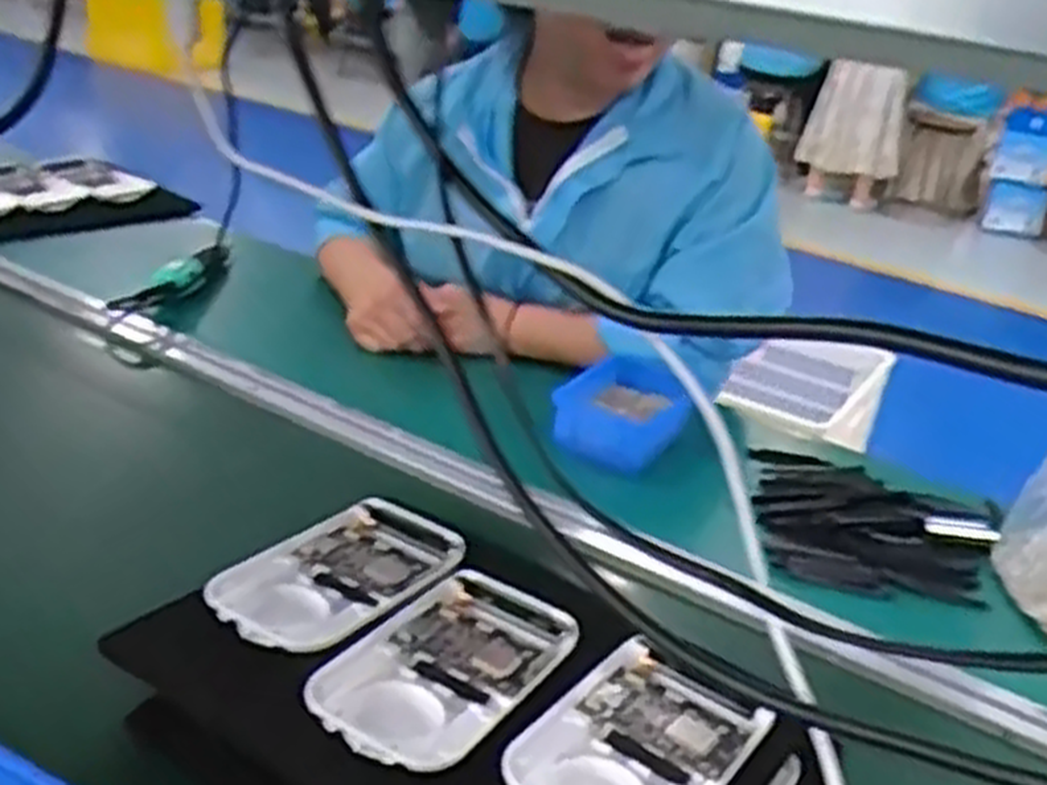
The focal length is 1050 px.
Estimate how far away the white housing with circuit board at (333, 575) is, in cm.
66.9
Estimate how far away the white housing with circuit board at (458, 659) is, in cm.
60.0
